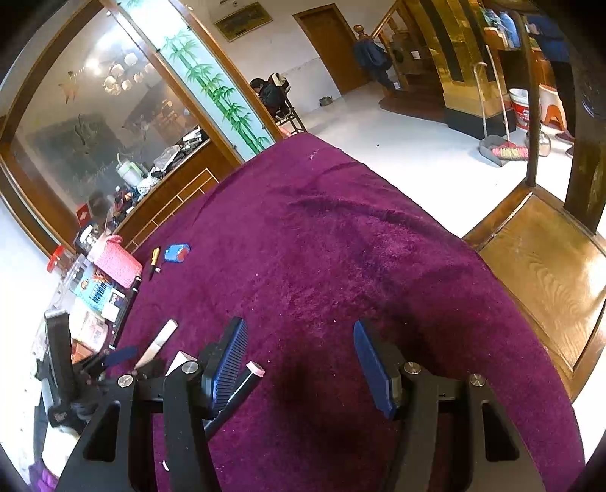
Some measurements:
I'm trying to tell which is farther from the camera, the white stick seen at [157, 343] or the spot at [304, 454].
white stick seen at [157, 343]

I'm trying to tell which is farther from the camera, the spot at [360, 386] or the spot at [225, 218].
spot at [225, 218]

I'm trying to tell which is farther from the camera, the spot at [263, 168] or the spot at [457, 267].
spot at [263, 168]

